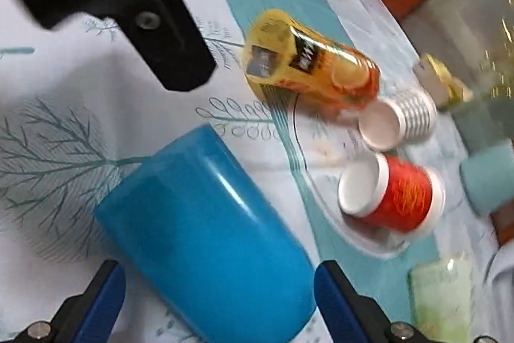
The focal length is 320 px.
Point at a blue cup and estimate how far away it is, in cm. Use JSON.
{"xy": [190, 219], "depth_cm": 12.4}
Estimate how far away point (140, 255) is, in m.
0.129
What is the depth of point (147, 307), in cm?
15.3
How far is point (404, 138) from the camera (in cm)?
28.9
